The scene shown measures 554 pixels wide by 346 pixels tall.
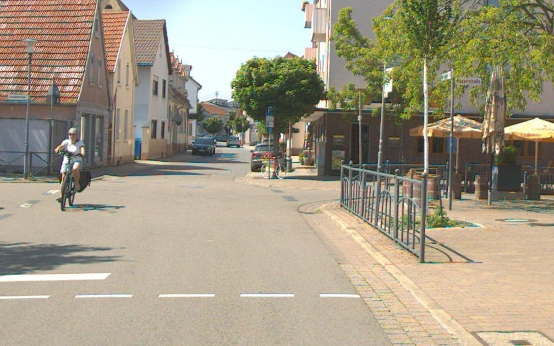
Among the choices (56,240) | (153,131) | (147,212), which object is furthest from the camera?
(153,131)

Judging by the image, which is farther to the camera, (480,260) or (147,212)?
(147,212)

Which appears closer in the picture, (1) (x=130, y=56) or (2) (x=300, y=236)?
(2) (x=300, y=236)

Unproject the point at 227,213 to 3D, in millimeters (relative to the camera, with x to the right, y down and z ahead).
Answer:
(-1030, 804, 18494)

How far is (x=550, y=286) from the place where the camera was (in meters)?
8.77

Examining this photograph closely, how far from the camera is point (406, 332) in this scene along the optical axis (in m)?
6.85

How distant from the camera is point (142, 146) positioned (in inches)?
2226

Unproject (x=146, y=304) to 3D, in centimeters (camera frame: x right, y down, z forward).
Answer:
(-115, 110, 792)

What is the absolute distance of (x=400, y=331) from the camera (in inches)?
270

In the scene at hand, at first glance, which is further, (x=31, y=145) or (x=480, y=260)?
(x=31, y=145)

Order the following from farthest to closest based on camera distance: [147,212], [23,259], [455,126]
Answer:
1. [455,126]
2. [147,212]
3. [23,259]

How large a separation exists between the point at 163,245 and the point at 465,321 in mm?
6433

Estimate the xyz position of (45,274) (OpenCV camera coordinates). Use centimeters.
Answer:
(-260, 108, 1009)

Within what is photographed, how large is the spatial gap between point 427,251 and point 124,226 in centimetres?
629

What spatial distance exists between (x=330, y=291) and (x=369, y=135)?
32.3 meters

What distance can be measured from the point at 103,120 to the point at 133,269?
33.9m

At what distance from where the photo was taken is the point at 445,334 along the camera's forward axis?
22.2 feet

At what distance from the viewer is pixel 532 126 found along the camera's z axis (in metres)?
33.7

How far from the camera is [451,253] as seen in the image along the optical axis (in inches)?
445

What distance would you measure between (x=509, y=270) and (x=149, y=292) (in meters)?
4.04

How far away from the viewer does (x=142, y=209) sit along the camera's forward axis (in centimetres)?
1985

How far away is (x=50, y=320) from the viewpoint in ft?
23.8

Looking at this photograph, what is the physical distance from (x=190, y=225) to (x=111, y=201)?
6.29 meters
